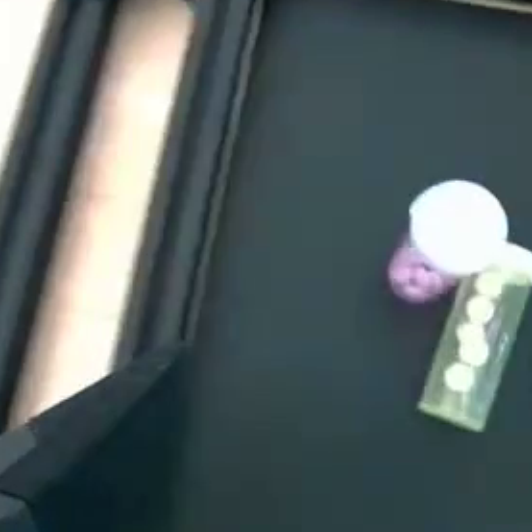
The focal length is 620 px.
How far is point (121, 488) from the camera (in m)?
0.077
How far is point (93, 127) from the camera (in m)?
0.230
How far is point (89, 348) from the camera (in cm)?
21.1
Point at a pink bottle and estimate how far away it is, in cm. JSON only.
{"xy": [452, 242], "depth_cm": 17.0}
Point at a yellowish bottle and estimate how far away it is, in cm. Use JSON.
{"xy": [490, 294], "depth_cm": 21.7}
